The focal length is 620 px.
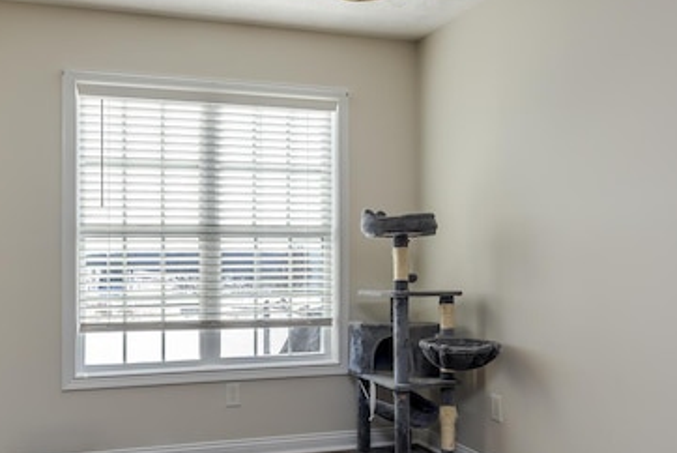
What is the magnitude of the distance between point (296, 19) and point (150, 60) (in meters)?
0.81

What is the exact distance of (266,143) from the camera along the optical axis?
3.55m

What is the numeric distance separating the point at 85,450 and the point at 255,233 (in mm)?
1470

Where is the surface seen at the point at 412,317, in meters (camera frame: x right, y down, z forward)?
(0.43, 0.55, 3.74)

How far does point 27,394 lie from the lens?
287cm

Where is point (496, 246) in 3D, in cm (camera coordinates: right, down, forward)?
(77, 11, 320)

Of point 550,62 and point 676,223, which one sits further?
point 550,62

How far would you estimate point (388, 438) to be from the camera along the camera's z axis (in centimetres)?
364

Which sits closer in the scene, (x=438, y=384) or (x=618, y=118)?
(x=618, y=118)

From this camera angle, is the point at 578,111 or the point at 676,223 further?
the point at 578,111

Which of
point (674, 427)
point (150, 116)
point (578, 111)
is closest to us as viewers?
point (674, 427)

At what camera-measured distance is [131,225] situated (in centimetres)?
320

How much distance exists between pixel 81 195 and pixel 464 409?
91.7 inches

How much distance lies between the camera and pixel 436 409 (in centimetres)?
339

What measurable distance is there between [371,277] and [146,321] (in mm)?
1327

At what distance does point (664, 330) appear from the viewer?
2.34 metres

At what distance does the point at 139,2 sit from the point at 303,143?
3.75 feet

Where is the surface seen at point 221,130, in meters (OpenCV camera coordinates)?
(-0.65, -0.53, 3.44)

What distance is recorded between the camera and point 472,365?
2.90 meters

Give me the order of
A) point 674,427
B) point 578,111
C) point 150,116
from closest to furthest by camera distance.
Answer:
point 674,427 → point 578,111 → point 150,116

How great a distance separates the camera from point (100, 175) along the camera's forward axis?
3.16m

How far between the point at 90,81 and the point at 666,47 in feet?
8.23

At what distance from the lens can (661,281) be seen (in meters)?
2.37
